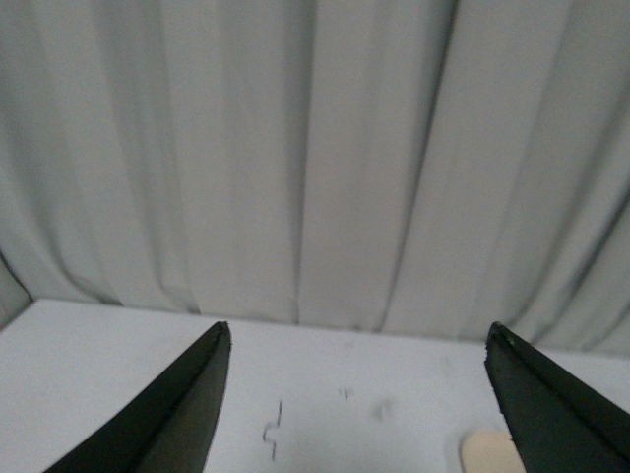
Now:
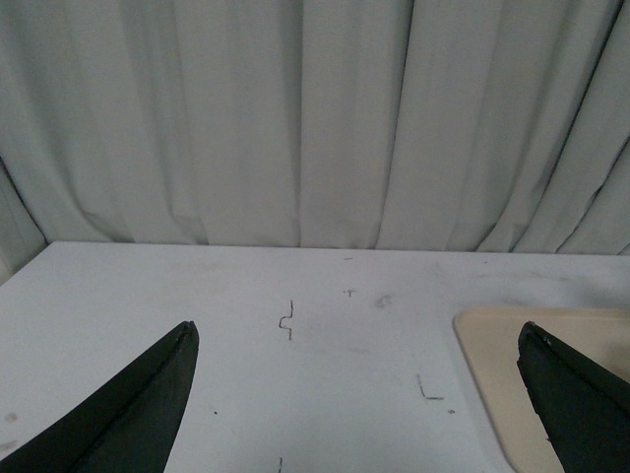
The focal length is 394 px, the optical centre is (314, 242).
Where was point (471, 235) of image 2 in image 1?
[488, 328]
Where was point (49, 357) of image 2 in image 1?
out of view
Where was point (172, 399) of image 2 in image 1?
on the gripper
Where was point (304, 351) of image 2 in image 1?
out of view
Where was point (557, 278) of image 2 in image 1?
hidden
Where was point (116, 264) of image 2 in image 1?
[99, 334]
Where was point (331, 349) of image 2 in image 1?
out of view
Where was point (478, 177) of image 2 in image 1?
[501, 274]
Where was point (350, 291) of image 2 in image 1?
[347, 391]
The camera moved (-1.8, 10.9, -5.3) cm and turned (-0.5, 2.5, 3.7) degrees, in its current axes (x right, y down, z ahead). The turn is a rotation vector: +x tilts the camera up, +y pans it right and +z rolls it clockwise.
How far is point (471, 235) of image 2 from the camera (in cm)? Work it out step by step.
Same point in image 1: (488, 328)
Lens distortion: small
With the camera's turn undone = (488, 328) rotated by (0.5, -2.5, -3.7) degrees = (472, 312)
Shift in y = 312 - 235 = 77 px
Pixels from centre = 312 - 242 = 70 px
Depth = (focal length * move down - pixels from centre * move ahead) / shift = (394 * 10.9 - 70 * (-5.3)) / 77 = (4294.6 - (-371)) / 77 = 4665.6 / 77 = 60.6 cm
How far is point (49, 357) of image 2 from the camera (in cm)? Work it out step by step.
Same point in image 1: out of view, so can't triangulate
Depth by eye ≈ 42.4 cm
